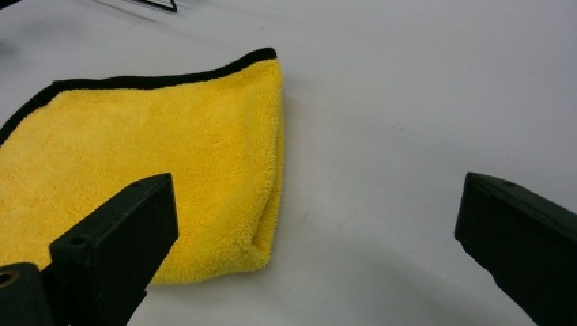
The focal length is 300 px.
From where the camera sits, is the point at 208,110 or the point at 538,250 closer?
the point at 538,250

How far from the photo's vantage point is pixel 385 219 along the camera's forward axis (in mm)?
144

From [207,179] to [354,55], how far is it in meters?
0.151

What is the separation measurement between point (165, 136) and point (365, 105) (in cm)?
13.5

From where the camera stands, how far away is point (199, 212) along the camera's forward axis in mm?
156

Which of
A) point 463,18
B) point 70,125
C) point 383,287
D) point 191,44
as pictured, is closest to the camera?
point 383,287

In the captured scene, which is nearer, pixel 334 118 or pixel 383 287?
pixel 383 287

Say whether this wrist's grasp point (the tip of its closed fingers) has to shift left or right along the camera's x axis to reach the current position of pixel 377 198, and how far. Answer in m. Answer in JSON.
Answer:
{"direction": "right", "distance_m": 0.037}

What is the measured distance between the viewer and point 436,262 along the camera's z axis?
0.128m

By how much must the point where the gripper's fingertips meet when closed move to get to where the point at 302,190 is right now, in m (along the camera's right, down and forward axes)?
(-0.001, 0.009, 0.051)

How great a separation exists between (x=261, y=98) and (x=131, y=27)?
24.9 cm

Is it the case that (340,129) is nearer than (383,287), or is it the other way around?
(383,287)

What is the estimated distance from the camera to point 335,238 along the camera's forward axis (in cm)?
14.3

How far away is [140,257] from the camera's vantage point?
7.3 cm

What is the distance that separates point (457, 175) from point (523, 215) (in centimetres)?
9.0

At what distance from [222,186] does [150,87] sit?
0.120m

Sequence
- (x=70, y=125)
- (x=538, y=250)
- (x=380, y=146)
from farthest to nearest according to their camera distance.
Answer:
1. (x=70, y=125)
2. (x=380, y=146)
3. (x=538, y=250)

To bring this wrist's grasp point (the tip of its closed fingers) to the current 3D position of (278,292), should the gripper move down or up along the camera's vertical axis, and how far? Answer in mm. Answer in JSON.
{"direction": "down", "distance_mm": 51}

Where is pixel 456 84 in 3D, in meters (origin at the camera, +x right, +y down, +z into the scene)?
(0.111, -0.052, 0.194)

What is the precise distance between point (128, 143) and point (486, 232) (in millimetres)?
203

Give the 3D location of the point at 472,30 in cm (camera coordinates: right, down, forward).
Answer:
(14.3, -10.3, 22.7)

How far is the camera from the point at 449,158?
16.0 cm

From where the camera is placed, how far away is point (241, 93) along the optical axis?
0.206 meters

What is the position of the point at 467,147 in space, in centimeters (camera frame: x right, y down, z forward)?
(9.9, -0.9, 16.2)

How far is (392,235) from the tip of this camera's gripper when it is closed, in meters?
0.056

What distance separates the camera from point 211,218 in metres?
0.151

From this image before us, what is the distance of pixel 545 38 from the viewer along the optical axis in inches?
8.14
